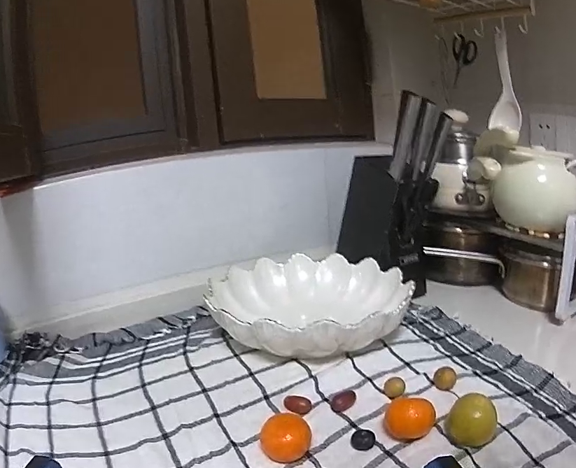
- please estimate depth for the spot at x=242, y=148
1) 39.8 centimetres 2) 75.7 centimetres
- 2
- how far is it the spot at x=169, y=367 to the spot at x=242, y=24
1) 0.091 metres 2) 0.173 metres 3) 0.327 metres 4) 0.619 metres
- 4
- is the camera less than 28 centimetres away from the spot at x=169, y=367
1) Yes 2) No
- 2
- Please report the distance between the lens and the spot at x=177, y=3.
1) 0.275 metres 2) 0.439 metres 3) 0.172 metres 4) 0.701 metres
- 4
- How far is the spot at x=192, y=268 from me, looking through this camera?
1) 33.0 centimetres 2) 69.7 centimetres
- 2
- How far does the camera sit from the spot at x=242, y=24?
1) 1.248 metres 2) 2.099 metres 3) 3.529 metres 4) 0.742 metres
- 4
